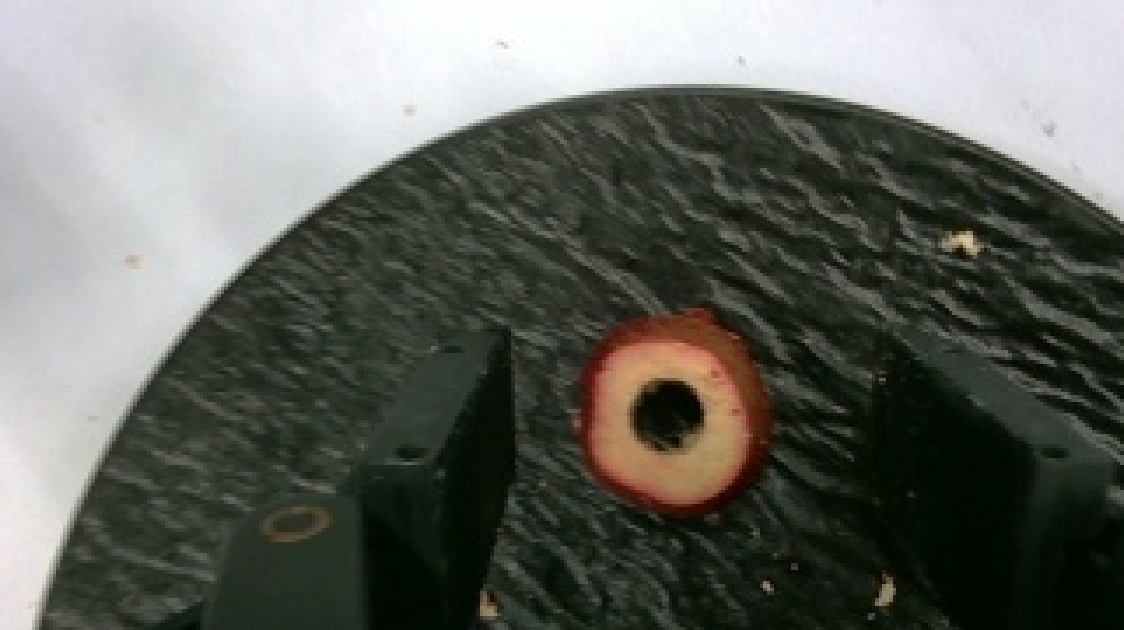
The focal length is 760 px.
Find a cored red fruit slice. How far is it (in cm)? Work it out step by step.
Position in the image: (677, 414)
Opposite edges: (657, 320), (691, 513)
Apparent span = √((691 - 657)² + (513 - 320)²) = 196 px
Physical span ≈ 2.8 cm
Distance from the camera = focal length · physical span / apparent span = 760 · 2.8 / 196 = 10.9 cm
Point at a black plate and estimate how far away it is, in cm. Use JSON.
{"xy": [411, 260], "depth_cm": 13.3}
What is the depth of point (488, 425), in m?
0.087
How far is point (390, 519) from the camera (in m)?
0.069
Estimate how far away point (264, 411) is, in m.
0.133
